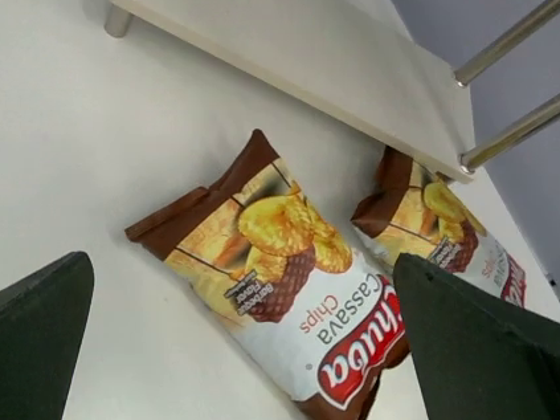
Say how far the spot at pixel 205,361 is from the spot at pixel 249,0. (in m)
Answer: approx. 0.41 m
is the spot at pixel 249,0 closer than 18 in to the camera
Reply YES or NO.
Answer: NO
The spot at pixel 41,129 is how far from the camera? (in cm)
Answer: approx. 47 cm
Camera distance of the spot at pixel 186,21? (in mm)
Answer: approx. 533 mm
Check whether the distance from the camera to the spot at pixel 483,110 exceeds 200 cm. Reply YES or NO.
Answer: NO
